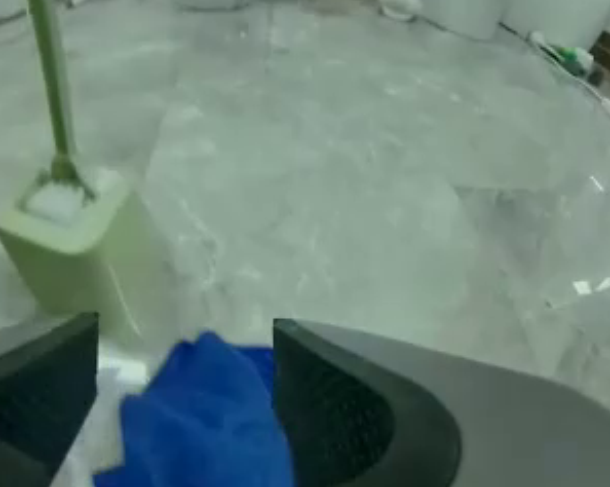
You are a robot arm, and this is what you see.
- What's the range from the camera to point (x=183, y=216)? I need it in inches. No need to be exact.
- Around 12 in.
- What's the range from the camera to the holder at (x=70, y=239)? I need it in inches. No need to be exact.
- Around 6 in.
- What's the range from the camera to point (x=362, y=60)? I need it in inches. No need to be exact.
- Around 26 in.
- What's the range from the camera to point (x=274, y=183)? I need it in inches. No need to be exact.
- Around 15 in.
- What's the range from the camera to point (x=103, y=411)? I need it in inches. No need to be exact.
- Around 8 in.
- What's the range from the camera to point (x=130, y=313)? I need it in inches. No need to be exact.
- Around 9 in.
